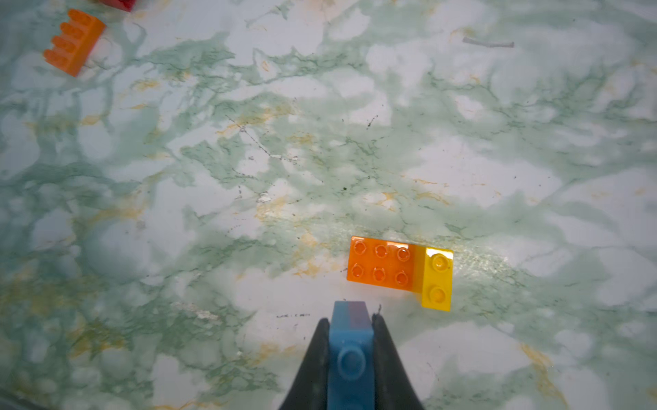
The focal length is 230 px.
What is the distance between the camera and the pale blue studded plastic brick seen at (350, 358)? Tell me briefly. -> 7.4 centimeters.
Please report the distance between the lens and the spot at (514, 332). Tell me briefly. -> Approximately 16.5 centimeters.
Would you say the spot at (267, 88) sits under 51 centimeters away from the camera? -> yes
